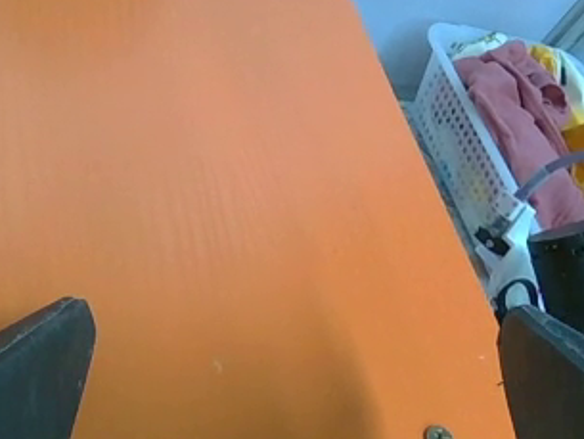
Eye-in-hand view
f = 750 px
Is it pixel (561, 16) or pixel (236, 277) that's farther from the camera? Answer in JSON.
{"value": "pixel (561, 16)"}
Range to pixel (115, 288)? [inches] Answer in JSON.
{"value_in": 6.6}
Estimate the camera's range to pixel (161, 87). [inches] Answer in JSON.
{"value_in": 8.3}
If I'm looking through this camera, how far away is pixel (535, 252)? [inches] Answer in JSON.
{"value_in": 16.8}
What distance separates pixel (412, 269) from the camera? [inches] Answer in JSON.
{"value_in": 8.3}
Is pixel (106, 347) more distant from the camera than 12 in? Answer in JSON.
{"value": false}
